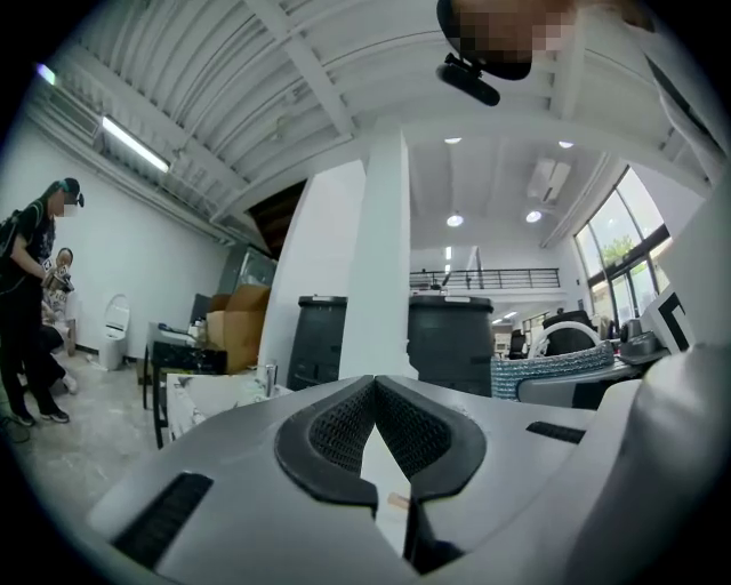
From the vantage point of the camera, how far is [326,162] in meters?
1.409

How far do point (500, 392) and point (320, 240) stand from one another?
1688 mm

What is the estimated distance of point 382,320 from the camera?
0.616 m

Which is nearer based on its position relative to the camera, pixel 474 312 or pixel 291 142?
pixel 474 312

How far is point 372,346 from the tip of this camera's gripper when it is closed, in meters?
0.507

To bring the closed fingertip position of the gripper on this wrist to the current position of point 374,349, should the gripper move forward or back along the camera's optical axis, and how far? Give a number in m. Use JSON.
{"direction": "forward", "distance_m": 0.484}

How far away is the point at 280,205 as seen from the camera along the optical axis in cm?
201.9

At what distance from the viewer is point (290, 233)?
4.454 ft

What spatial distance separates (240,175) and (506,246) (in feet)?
23.222

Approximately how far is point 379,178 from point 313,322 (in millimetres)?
952

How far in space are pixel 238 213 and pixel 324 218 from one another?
1666mm

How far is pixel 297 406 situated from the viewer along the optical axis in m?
0.066

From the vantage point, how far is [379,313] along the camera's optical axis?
62.6 cm

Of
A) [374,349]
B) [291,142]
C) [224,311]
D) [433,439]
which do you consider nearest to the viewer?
[433,439]

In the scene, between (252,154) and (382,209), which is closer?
(382,209)

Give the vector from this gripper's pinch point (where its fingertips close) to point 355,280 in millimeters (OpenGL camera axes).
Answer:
(-67, 104, -591)

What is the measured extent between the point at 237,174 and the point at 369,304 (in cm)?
253.3

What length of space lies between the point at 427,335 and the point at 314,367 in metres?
0.693

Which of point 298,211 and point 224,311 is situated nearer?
point 224,311

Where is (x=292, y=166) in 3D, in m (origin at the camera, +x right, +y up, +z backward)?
(-0.786, 1.291, -1.439)

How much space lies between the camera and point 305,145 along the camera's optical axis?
1403mm

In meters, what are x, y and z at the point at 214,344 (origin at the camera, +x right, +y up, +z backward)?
(-1.220, -0.404, -1.049)

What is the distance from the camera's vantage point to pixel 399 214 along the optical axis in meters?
0.732

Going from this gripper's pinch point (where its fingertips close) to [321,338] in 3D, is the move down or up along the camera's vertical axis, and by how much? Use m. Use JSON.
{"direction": "down", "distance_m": 0.231}

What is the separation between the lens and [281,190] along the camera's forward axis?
68.75 inches

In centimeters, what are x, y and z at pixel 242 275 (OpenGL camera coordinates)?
(-142.8, 19.1, -167.5)

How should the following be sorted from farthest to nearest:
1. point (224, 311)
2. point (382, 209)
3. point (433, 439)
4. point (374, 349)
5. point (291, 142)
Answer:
point (291, 142) → point (224, 311) → point (382, 209) → point (374, 349) → point (433, 439)
